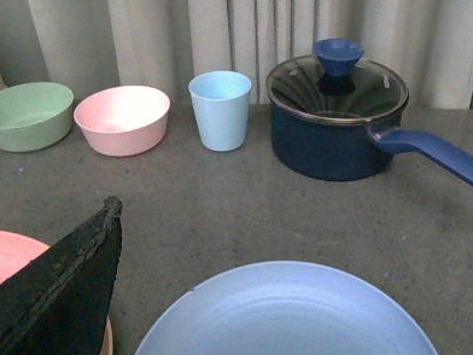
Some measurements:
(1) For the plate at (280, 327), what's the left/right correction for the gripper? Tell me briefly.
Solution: 0.6 cm to the left, approximately.
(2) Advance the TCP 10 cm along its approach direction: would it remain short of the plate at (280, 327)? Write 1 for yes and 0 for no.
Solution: 1
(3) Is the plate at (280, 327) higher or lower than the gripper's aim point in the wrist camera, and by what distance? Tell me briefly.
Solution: 27.4 cm down in the tool frame.
